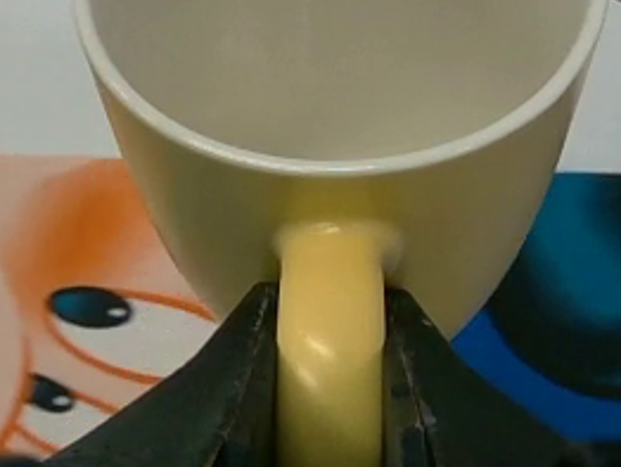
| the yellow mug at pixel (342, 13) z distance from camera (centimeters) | 18.4 |
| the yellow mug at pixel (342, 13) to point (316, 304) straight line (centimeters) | 8.4 |
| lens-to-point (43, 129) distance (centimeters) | 40.2 |
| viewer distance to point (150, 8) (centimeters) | 15.9 |
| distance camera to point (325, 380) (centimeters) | 11.3 |
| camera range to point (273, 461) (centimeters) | 11.2 |
